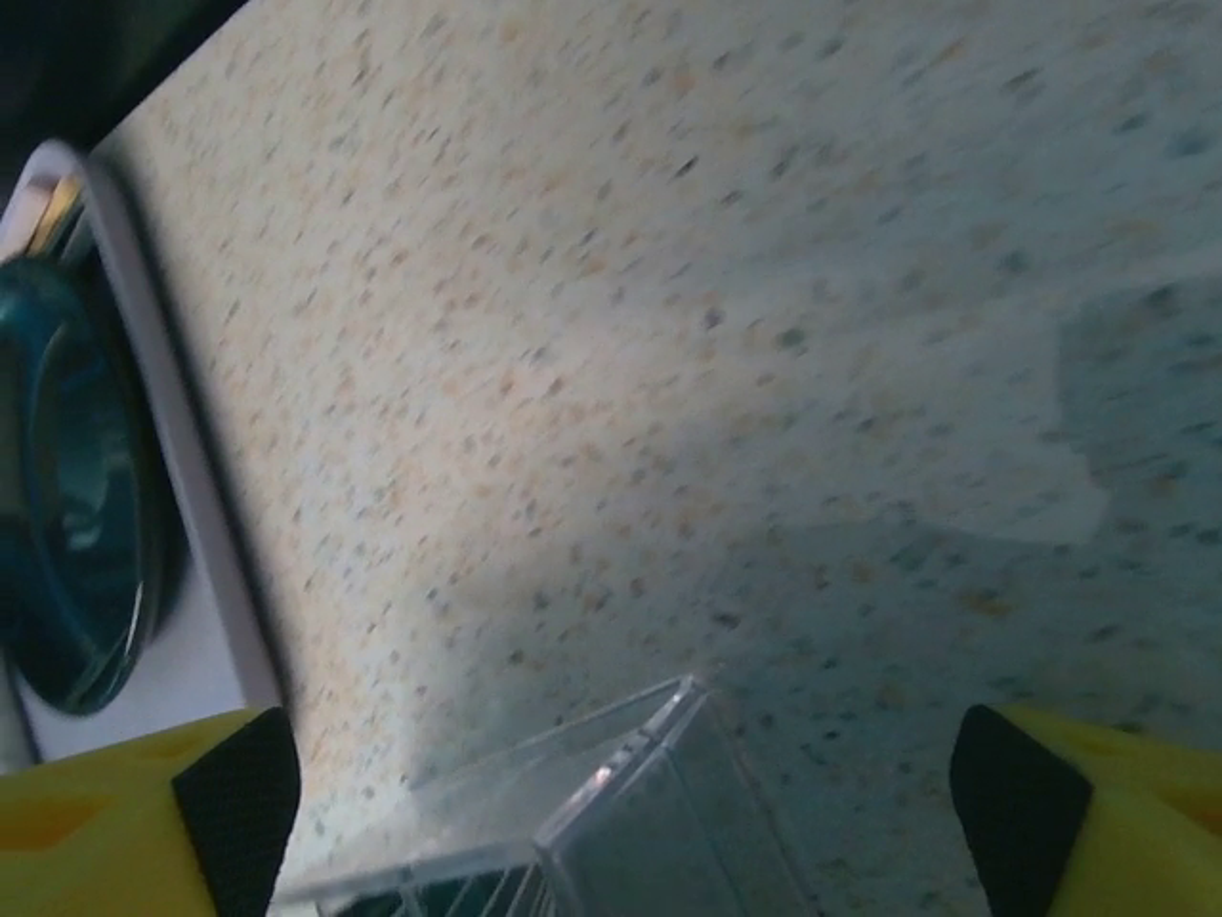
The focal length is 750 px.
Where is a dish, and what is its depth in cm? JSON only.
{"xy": [86, 501], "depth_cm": 24.3}
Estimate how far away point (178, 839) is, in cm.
7.0
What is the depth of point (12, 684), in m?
0.323
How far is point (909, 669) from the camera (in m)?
0.109
